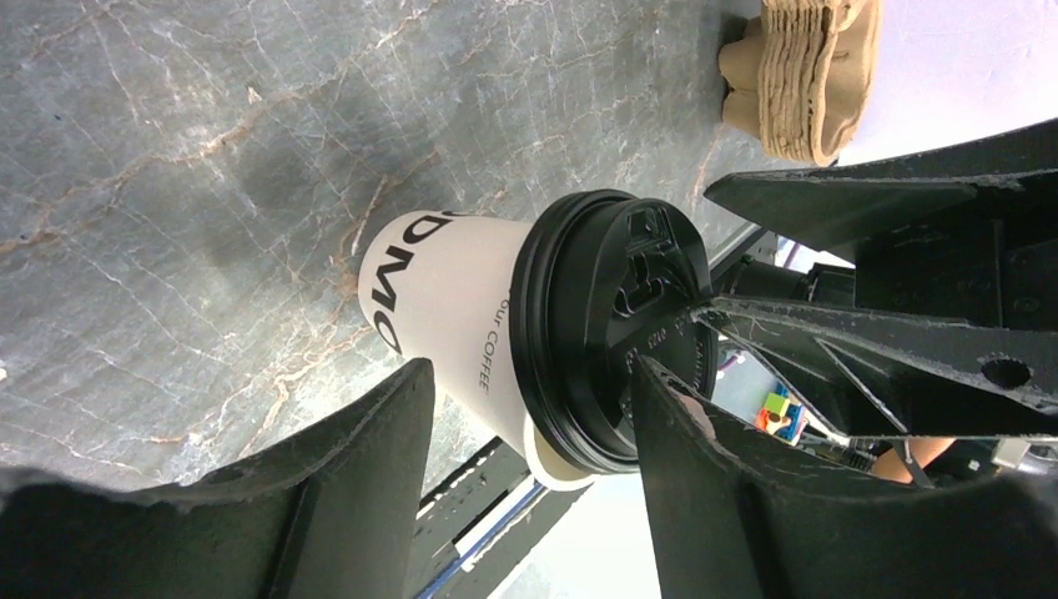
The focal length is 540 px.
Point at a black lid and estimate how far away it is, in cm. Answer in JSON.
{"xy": [611, 267], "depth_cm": 14.2}
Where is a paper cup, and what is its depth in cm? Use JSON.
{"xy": [442, 255], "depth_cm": 18.0}
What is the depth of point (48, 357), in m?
0.154
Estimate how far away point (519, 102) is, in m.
0.259
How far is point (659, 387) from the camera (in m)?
0.116
